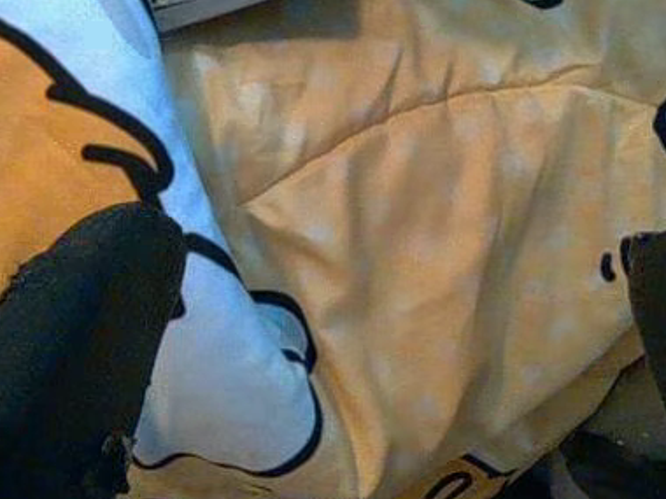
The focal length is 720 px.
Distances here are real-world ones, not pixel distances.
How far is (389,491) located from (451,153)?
148mm

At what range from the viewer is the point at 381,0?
31.1 centimetres

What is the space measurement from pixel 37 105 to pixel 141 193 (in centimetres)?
4.9

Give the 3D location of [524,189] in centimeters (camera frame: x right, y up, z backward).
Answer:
(8.4, 2.6, -31.3)

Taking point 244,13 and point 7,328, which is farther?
point 244,13

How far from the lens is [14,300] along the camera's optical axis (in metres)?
0.075

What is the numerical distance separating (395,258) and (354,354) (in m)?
0.043

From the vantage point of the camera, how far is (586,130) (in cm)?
31.9

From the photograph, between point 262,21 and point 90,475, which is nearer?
point 90,475

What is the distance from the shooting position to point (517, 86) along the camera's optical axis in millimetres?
312

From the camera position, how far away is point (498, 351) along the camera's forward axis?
0.332 metres

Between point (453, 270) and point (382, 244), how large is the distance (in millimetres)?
33

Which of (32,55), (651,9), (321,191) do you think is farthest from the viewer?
(651,9)

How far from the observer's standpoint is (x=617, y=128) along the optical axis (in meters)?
0.324

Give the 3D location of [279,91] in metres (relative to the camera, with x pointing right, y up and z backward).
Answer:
(-0.022, 0.064, -0.289)

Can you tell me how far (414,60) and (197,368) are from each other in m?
0.155

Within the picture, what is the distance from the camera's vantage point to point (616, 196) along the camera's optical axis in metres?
0.331

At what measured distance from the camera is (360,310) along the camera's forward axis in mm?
298

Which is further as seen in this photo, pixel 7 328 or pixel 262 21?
pixel 262 21

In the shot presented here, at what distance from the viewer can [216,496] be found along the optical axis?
34.2 cm

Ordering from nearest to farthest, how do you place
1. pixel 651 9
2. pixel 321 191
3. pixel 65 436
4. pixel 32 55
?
pixel 65 436 → pixel 32 55 → pixel 321 191 → pixel 651 9

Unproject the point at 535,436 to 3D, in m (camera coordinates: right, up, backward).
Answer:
(0.133, -0.123, -0.485)

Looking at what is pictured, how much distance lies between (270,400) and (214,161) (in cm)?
9.2
